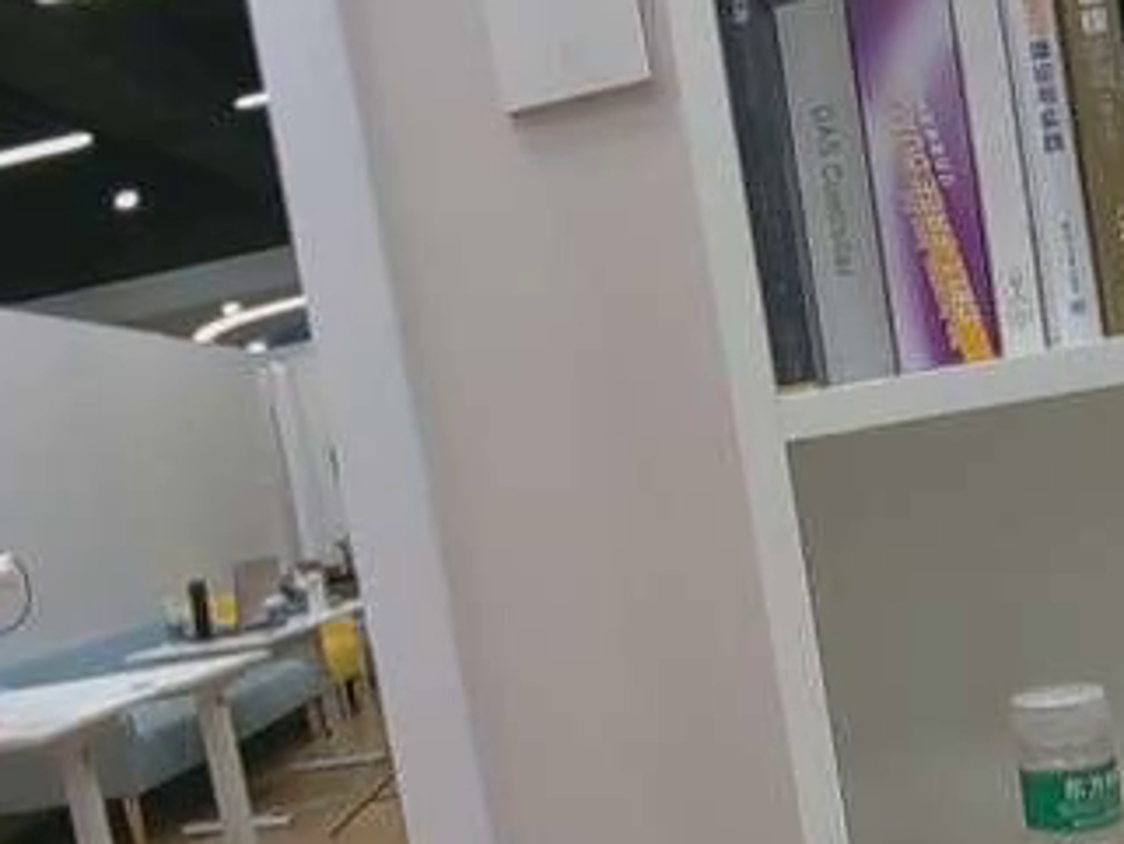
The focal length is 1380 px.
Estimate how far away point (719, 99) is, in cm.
53.4
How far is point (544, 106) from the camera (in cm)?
78.4
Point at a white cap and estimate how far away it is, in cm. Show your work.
Location: (1059, 716)
Edges: (1013, 717), (1108, 717)
Apparent size = 1108 - 1013 = 95 px
True size: about 3.8 cm
Distance from the camera = focal length * true size / apparent size = 1380 * 3.8 / 95 = 55.2 cm
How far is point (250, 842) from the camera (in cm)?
381.8
